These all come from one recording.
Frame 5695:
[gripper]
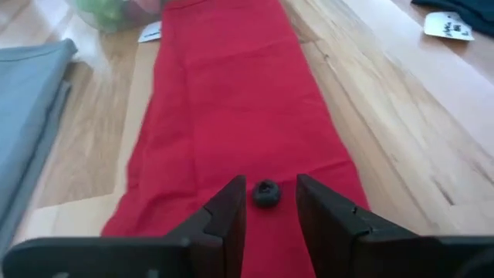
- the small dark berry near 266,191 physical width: 1.5 centimeters
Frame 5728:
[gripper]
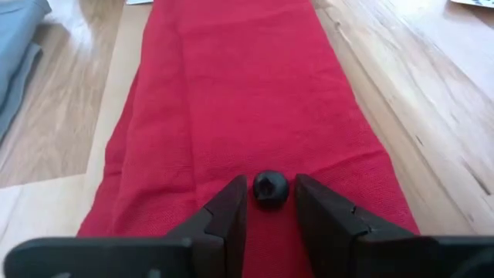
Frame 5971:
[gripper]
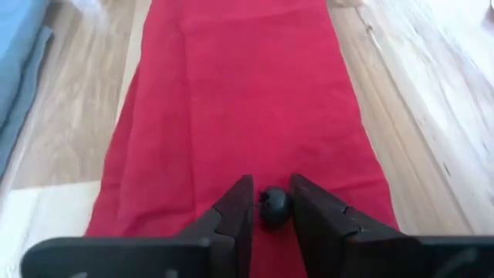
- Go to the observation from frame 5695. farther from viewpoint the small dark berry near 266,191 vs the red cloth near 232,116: the red cloth
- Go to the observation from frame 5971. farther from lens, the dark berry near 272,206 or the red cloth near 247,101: the red cloth
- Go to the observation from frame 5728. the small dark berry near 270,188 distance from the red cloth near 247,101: 5.5 centimeters
